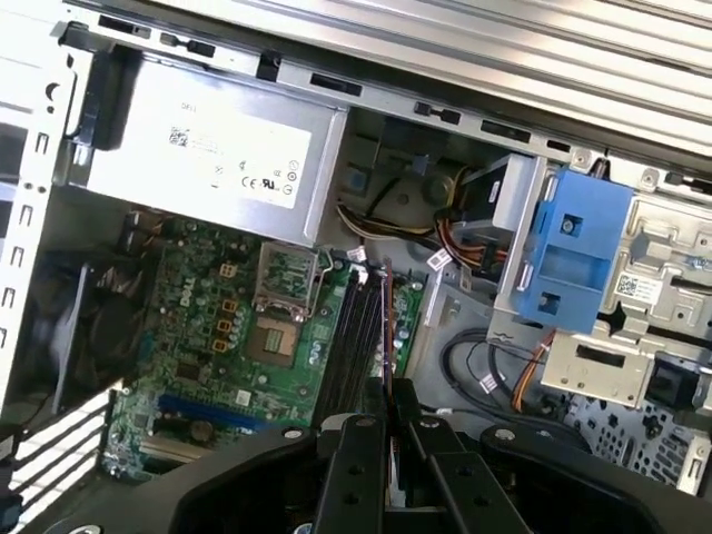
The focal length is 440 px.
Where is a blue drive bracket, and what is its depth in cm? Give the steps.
Location: (574, 236)
Opposite edges: (549, 325), (592, 177)
Span in pixels = √((592 - 549)² + (325 - 177)²) = 154 px
Physical span ≈ 8.2 cm
Distance from the camera = focal length · physical span / span in pixels = 440 · 8.2 / 154 = 23.4 cm
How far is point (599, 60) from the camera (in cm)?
38.7
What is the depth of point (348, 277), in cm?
37.8
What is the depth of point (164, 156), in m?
0.24
